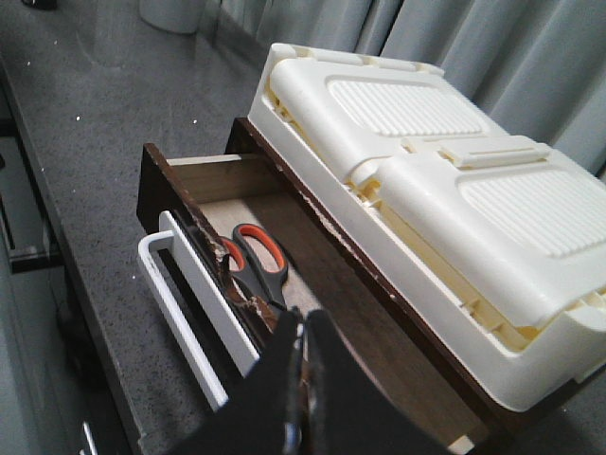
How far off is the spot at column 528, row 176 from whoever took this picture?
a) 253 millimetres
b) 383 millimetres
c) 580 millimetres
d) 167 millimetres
b
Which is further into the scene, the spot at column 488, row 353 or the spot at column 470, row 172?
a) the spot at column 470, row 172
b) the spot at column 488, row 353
a
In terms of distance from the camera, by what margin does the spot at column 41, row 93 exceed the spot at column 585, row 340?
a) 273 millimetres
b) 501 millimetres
b
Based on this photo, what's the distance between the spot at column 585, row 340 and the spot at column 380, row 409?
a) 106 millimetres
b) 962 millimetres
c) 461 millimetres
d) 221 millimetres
d
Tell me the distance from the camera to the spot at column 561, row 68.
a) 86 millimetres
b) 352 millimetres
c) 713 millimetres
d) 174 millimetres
c
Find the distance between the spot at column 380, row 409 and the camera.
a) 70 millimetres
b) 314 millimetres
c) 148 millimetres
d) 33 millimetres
a
